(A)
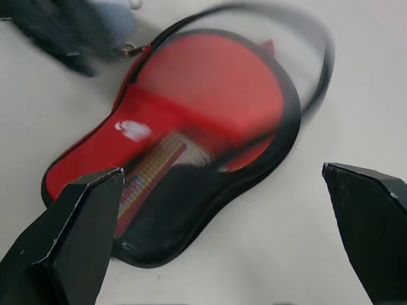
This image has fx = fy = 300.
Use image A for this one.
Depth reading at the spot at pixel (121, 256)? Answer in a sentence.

It's 9.0 inches away.

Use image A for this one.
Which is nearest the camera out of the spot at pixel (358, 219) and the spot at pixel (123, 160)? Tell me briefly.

The spot at pixel (358, 219), by the look of it.

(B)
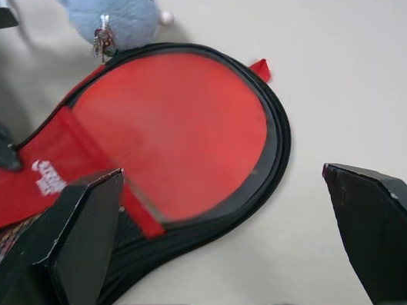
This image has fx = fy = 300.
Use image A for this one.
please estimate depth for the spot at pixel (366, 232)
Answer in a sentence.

Its depth is about 3.2 inches.

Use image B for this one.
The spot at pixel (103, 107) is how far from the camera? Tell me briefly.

About 9.9 inches from the camera.

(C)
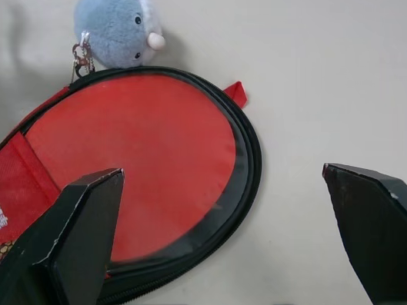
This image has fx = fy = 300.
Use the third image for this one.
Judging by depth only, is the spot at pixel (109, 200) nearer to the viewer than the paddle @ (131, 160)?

yes

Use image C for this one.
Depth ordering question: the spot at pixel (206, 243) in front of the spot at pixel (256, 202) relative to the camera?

yes

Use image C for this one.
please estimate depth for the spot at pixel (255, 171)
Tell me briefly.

Looks like 9.4 inches.

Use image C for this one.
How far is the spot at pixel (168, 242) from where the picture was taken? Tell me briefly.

Somewhere near 8.0 inches.

